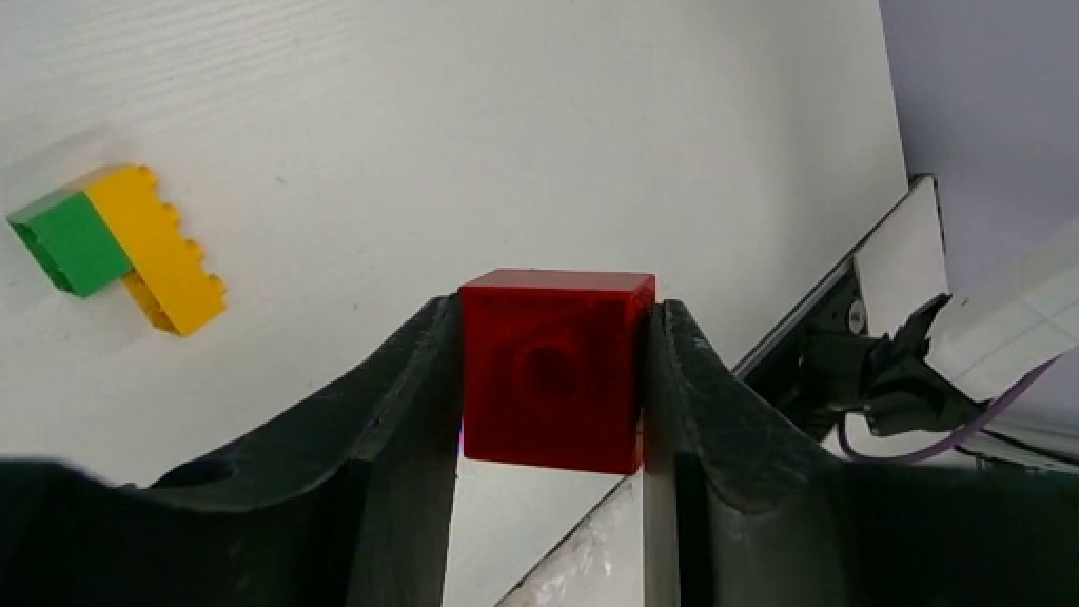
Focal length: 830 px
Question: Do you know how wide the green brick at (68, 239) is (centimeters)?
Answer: Roughly 2.5 centimeters.

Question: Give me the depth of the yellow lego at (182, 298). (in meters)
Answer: Roughly 0.297 meters.

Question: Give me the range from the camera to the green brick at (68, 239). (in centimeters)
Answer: Roughly 27.2 centimeters.

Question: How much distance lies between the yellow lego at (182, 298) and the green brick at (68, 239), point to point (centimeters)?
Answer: Roughly 4.3 centimeters.

